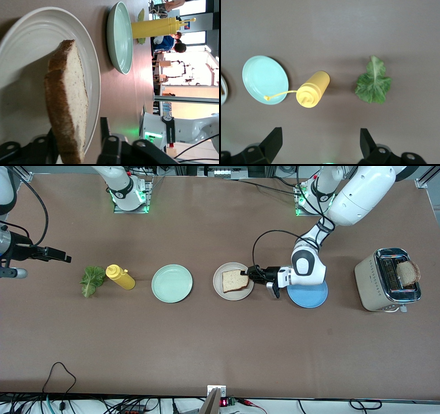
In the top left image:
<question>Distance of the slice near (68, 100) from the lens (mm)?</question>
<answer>98 mm</answer>
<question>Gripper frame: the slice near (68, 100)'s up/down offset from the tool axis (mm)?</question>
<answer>46 mm up</answer>
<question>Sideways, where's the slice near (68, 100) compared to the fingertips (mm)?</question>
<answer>4 mm left</answer>
